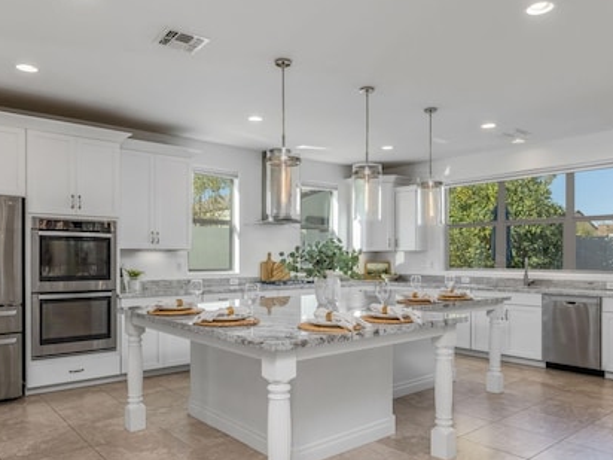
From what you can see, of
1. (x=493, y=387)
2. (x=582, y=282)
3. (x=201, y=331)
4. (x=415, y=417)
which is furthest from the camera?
(x=582, y=282)

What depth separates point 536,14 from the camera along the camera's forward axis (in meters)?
2.88

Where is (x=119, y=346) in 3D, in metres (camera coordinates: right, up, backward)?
(-1.79, -1.12, -4.79)

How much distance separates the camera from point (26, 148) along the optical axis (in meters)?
4.39

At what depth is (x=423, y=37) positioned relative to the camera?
3214 mm

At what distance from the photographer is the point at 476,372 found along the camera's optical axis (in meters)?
5.14

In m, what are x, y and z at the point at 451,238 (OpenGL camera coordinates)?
(2.08, -0.14, -7.15)

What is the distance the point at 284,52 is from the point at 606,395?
396cm

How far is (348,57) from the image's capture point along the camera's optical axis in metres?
3.52

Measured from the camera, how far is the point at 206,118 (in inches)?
200

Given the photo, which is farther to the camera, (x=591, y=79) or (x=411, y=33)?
(x=591, y=79)

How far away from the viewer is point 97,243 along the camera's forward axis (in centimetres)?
469

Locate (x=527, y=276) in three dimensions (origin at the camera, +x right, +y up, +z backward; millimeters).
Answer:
(2691, -567, -6034)

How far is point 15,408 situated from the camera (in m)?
3.97

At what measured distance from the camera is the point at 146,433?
11.0 feet

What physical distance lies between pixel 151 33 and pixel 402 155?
4.37 meters

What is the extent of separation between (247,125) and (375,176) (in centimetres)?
209

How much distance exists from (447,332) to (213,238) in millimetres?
3921

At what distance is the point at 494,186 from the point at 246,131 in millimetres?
3388

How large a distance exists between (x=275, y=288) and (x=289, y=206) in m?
2.87

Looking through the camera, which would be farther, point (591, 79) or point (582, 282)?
point (582, 282)

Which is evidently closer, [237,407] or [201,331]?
[201,331]

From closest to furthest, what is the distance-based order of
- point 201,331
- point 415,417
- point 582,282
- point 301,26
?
1. point 201,331
2. point 301,26
3. point 415,417
4. point 582,282
